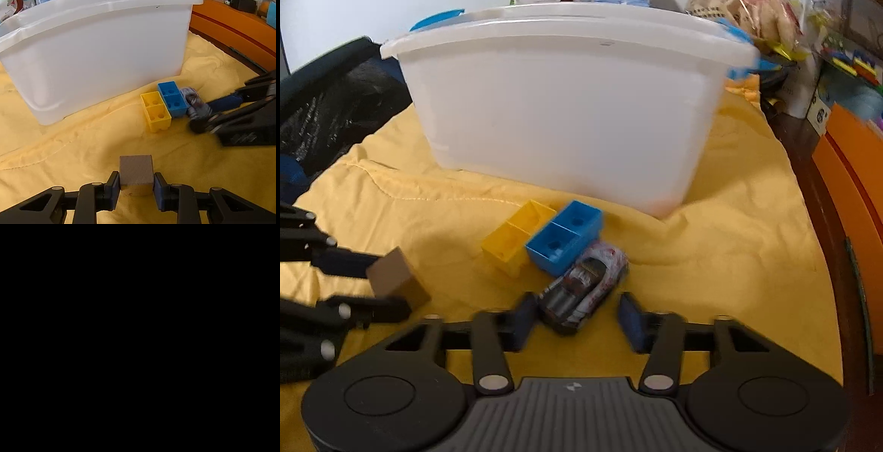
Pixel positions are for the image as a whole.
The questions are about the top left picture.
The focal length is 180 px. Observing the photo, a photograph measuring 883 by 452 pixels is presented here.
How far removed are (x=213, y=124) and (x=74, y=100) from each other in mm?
165

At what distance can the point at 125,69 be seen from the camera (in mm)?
228

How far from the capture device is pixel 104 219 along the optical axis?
13.8 cm

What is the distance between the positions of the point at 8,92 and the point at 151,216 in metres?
0.330

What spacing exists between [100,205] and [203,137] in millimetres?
148

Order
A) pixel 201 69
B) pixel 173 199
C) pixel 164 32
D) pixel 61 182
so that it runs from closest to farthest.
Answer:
pixel 173 199 < pixel 61 182 < pixel 164 32 < pixel 201 69

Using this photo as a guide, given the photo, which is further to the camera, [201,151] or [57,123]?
[57,123]

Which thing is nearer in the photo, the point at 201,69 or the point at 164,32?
the point at 164,32

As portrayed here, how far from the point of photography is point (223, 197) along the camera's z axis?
7.9cm

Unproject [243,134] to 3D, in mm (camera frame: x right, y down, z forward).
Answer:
(79, 14, 118)

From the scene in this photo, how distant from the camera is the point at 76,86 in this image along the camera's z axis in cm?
20.7

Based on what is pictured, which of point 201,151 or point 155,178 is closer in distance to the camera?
point 155,178

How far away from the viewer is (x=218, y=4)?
38.9 centimetres

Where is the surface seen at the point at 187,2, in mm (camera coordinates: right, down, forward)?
(59, -136, 186)

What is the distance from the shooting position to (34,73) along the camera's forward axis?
0.551 feet

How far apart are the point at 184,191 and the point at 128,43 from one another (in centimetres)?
17.2

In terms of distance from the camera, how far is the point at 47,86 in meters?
0.187

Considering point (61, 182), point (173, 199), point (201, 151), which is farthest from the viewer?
point (201, 151)

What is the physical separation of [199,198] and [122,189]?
0.070 metres

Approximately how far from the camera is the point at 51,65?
17.3cm

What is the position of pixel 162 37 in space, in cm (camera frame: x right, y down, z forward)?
(3.1, -9.8, 21.9)

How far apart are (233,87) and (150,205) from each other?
0.718 ft

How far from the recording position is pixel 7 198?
0.146 meters
